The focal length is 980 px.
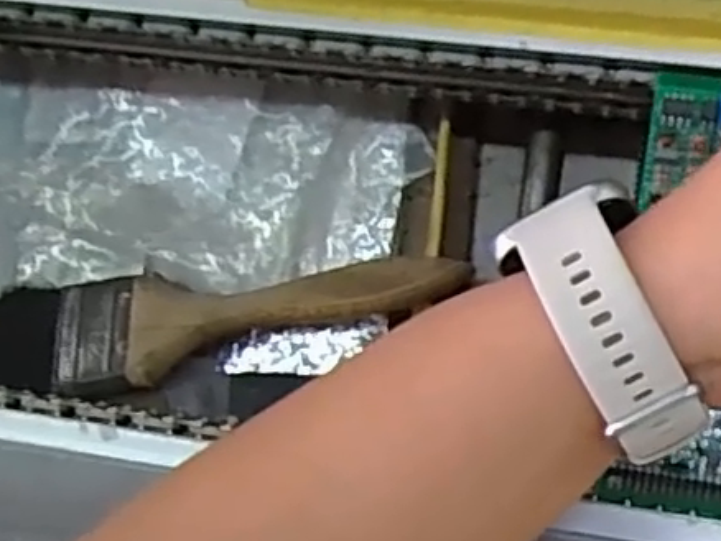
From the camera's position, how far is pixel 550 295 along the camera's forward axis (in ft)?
0.689

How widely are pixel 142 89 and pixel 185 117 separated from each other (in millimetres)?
23

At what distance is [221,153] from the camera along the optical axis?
40.0 cm

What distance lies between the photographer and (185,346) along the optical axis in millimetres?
376

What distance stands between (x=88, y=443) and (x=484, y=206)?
0.180m

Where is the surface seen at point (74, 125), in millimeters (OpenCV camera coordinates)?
(-116, -58, 425)

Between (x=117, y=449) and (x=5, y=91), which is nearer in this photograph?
(x=117, y=449)

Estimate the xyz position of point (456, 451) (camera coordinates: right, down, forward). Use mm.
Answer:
(22, 41, 220)

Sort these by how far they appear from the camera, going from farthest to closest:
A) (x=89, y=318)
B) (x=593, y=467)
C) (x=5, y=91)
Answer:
(x=5, y=91) > (x=89, y=318) > (x=593, y=467)

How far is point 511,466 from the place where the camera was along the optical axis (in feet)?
0.722

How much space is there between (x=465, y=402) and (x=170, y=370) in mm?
195

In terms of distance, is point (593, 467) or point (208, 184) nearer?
point (593, 467)

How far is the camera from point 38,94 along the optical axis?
1.418 ft

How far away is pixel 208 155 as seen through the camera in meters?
0.401

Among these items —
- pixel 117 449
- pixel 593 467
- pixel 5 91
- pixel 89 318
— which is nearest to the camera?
pixel 593 467

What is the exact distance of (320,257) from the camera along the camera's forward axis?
39.3cm

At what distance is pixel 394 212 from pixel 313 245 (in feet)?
0.113

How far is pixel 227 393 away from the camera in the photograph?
0.388 m

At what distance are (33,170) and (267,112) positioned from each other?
0.105 metres

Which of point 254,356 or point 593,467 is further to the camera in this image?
point 254,356

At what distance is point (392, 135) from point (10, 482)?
191mm

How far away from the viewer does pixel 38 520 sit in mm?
312

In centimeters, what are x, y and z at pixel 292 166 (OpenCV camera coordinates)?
(-2.6, -4.0, 39.3)
